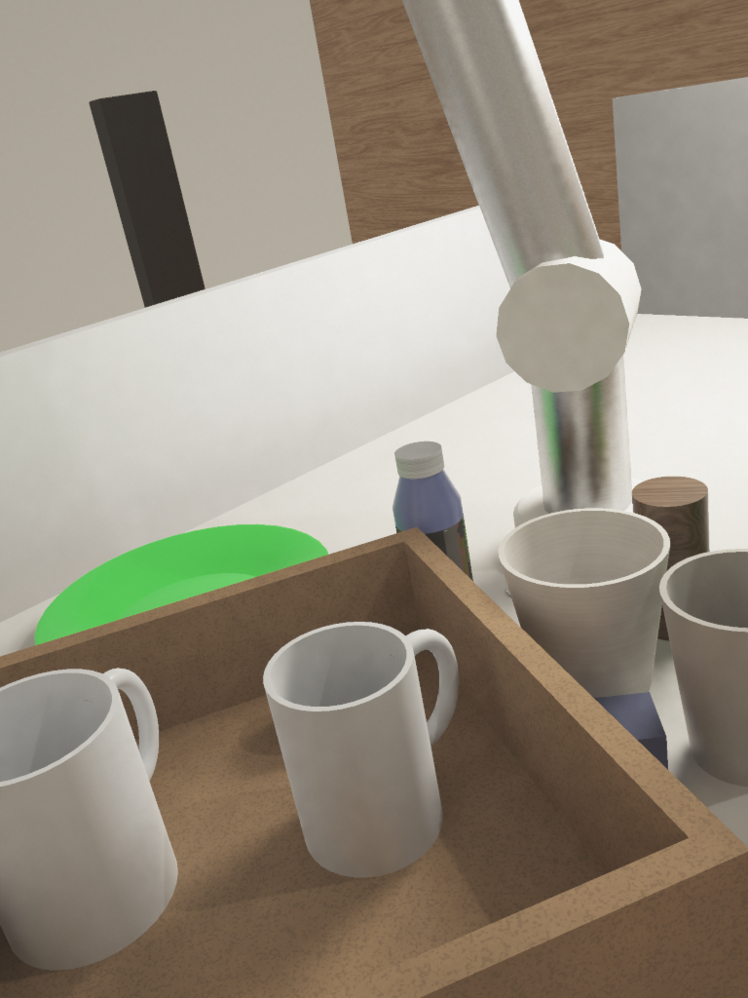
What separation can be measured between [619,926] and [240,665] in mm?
299

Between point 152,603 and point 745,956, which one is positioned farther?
point 152,603

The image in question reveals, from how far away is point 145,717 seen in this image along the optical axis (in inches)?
18.17

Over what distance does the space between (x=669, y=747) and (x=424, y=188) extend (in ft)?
15.485

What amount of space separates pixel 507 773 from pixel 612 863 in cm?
8.3

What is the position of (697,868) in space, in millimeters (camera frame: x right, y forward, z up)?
(105, 293, -120)

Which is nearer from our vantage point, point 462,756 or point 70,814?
point 70,814

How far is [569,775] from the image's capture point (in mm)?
396

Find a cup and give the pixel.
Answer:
(595, 615)

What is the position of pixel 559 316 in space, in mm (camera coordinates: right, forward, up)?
(113, 551, 112)

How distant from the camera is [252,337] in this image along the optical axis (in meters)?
0.923

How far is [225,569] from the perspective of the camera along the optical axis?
0.714m

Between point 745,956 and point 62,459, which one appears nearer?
point 745,956

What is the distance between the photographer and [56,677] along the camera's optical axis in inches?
16.56

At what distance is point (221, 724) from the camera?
20.92 inches

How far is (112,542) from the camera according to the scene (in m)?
0.858

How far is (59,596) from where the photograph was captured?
0.677 m

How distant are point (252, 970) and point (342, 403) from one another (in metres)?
0.716
